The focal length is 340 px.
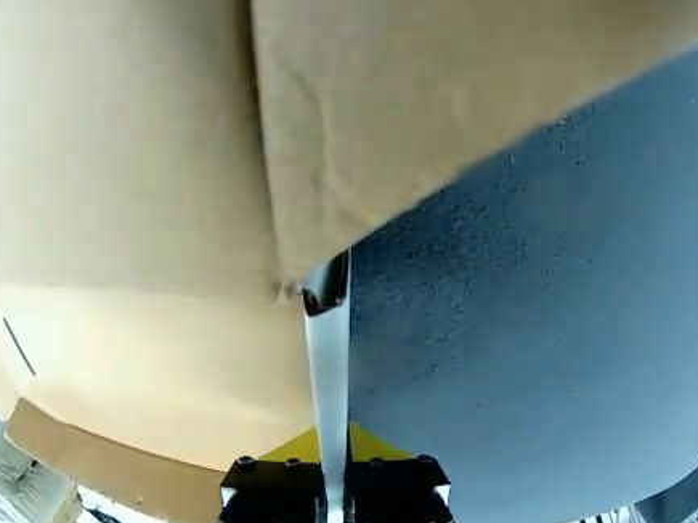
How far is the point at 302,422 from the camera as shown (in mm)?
121

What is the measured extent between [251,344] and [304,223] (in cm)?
4.4

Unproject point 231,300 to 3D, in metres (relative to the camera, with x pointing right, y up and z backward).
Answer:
(-0.035, -0.011, -0.095)

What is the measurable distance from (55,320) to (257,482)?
12.2 cm

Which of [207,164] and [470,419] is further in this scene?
[470,419]

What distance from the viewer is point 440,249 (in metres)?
0.101

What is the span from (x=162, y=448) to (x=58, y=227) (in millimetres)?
122

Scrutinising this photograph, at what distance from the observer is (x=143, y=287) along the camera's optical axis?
0.095 metres

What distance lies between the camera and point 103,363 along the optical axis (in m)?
0.116

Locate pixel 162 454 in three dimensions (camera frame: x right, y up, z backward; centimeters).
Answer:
(-10.0, -10.0, -13.8)

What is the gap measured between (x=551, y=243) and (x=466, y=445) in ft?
0.342

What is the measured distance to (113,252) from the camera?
0.297ft

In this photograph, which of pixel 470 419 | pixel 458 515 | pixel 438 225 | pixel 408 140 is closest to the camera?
pixel 408 140

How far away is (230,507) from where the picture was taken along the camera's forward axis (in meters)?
0.056

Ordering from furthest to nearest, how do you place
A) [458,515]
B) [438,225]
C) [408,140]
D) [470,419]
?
1. [458,515]
2. [470,419]
3. [438,225]
4. [408,140]

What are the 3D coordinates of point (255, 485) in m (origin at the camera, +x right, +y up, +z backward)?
(-0.022, -0.053, -0.065)

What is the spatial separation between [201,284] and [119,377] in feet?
0.250

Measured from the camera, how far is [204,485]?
130mm

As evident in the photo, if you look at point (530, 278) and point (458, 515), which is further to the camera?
point (458, 515)

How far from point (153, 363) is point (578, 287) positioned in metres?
0.162

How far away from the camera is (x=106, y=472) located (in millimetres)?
123

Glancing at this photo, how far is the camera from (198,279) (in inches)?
3.66

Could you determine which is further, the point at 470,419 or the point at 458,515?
the point at 458,515
